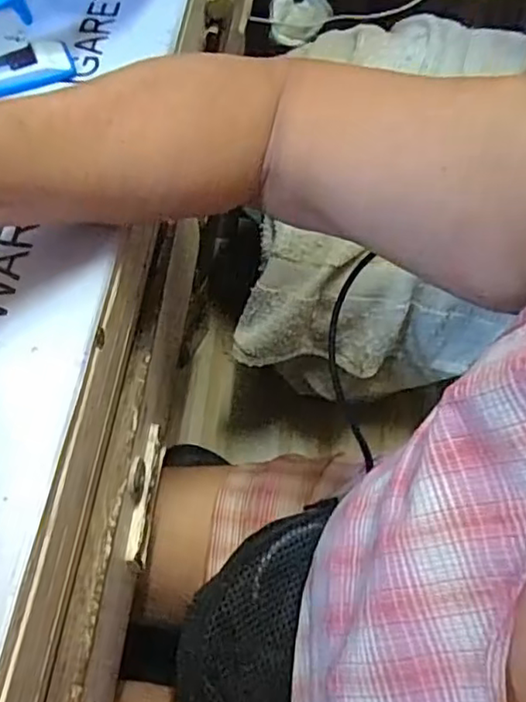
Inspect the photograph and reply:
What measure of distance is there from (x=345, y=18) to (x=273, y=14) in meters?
0.111

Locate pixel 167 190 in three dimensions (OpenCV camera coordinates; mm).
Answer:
(-47, -75, 283)

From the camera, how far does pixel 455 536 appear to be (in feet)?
0.872

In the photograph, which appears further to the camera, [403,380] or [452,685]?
[403,380]

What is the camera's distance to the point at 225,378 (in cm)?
114.8

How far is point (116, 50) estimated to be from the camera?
0.378m

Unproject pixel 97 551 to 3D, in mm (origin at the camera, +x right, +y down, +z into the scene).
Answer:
(-89, 104, 312)

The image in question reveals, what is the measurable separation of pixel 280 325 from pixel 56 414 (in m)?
0.504

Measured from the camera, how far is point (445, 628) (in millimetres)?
265

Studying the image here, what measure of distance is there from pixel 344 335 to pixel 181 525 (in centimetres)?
33.0

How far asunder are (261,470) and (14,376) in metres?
0.336

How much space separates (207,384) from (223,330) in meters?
0.109

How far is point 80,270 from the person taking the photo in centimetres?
28.7

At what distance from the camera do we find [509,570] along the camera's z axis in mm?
251

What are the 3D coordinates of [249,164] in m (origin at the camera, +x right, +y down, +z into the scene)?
(-0.010, -0.093, 0.310)

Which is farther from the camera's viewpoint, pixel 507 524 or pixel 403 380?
pixel 403 380

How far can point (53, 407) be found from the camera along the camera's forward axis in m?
0.256

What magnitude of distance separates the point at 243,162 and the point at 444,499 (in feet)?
0.584

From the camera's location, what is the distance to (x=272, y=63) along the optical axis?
1.071 feet

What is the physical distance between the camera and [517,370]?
0.235 meters
